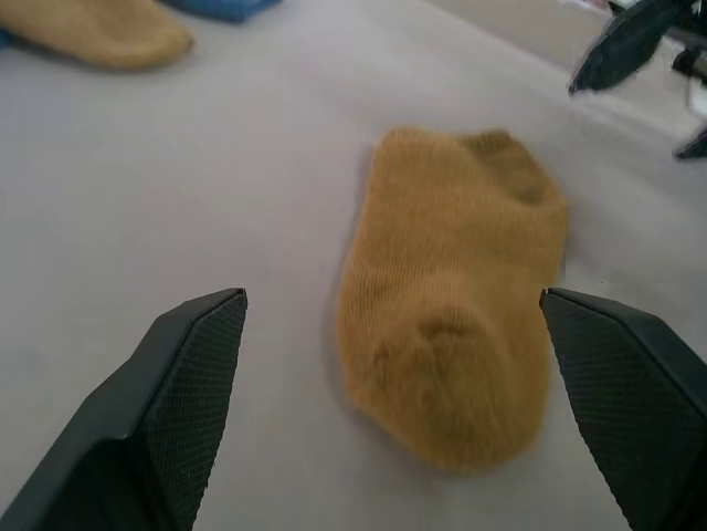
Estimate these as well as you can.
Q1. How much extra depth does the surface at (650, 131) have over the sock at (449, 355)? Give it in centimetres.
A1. 20.0cm.

